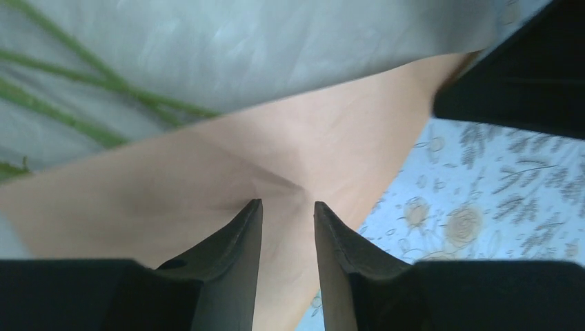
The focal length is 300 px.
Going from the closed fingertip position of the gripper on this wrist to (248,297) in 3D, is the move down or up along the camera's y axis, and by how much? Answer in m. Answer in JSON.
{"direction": "down", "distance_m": 0.023}

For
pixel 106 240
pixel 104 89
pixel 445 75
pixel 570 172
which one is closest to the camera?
pixel 106 240

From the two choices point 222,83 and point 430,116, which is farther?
point 430,116

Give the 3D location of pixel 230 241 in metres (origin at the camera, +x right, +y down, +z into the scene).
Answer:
(-0.020, 0.023, 0.092)

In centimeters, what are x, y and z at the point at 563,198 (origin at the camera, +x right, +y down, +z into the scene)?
(19.6, 2.1, 21.3)

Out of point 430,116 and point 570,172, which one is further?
point 570,172

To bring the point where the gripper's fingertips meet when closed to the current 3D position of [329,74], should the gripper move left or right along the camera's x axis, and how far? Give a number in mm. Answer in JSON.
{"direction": "right", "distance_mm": 23}

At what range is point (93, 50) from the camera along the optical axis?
5.95 inches

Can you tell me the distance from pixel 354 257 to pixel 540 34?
5.38 inches

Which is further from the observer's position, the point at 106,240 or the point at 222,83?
the point at 222,83

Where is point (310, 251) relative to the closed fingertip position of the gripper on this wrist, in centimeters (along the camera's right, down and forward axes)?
(1.2, 3.1, 3.0)

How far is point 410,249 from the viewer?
203mm

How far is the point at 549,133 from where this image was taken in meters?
0.138

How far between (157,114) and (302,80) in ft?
0.271

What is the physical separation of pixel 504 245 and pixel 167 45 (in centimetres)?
25.8

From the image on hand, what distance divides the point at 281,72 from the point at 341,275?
130mm

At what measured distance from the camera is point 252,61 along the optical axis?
0.163 m

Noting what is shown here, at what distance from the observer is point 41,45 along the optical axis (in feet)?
0.484

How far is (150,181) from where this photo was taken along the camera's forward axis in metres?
0.135

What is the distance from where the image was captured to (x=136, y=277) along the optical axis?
3.4 cm

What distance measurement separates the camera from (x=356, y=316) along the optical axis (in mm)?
55

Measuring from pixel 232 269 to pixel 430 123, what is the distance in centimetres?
16.3

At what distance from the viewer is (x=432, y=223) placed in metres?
0.201

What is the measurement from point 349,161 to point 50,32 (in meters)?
0.168

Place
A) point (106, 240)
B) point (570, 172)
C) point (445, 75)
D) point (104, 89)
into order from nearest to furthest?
point (106, 240) → point (104, 89) → point (445, 75) → point (570, 172)

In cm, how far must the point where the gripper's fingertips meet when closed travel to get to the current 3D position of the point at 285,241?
2.7

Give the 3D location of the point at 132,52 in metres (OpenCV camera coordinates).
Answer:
(-0.085, -0.061, 0.154)
